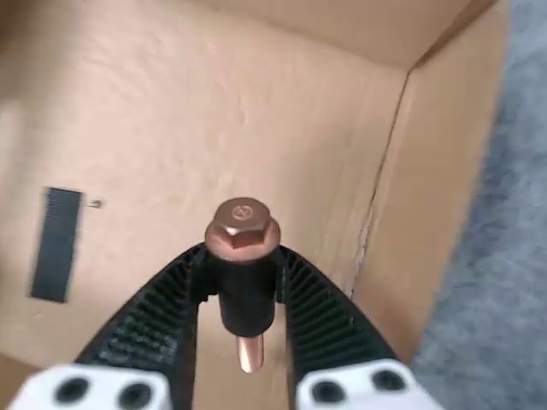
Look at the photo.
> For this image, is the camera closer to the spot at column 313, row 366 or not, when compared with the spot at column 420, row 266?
Yes.
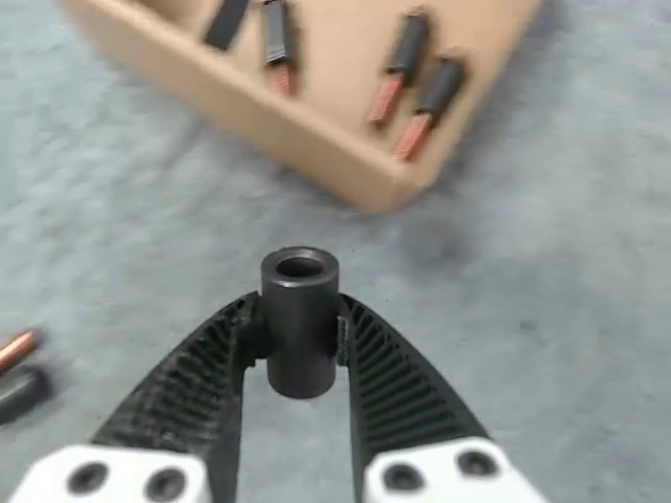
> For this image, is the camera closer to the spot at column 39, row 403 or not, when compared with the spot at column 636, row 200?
Yes.
